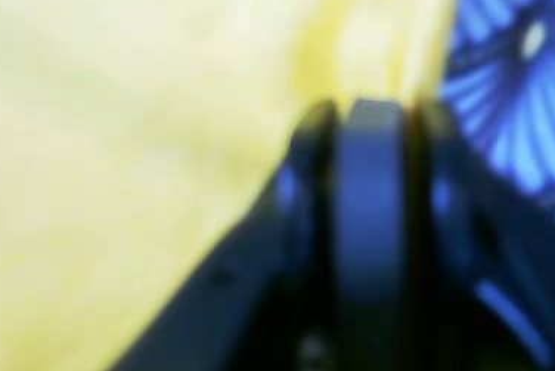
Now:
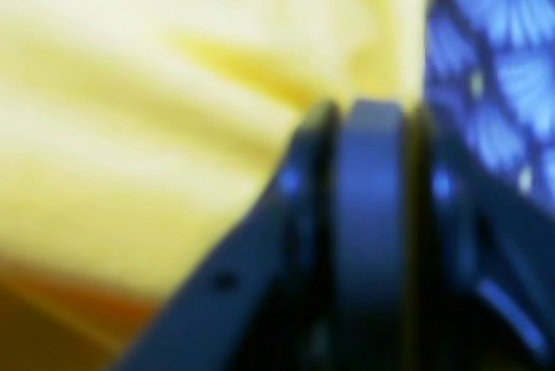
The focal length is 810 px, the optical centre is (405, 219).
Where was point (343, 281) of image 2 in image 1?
on the gripper
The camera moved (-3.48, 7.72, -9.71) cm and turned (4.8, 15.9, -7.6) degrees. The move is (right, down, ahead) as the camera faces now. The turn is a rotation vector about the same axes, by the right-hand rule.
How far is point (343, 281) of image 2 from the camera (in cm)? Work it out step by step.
Match in image 1: it moves with the camera, so can't triangulate
Depth by eye ≈ 9.2 cm
